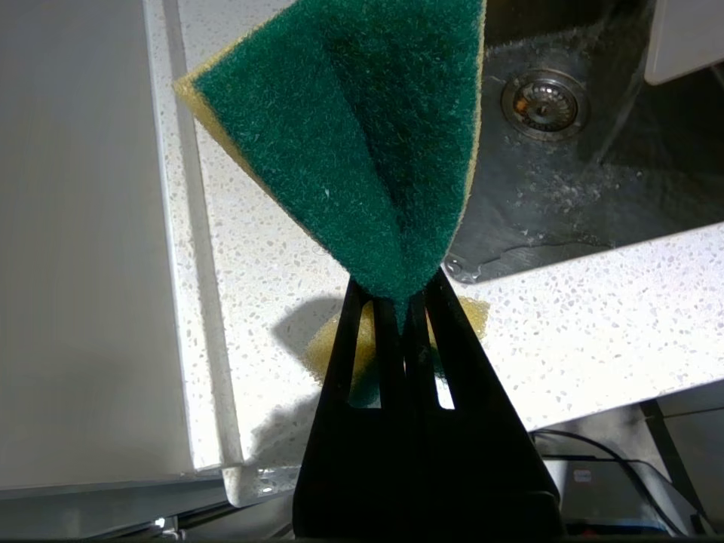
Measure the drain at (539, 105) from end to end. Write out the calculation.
Real span ~ 11.4 cm
Edges: (501, 105), (587, 105)
Apparent span = 587 - 501 = 86 px
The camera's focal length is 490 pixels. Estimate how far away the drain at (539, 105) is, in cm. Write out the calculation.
Distance from the camera = focal length * real span / apparent span = 490 * 11.4 / 86 = 65.0 cm
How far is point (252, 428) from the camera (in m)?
0.306
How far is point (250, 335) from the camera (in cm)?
32.9
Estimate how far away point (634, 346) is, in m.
0.318
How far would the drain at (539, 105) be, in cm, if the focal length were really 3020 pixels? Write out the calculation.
Distance from the camera = focal length * real span / apparent span = 3020 * 11.4 / 86 = 400.3 cm
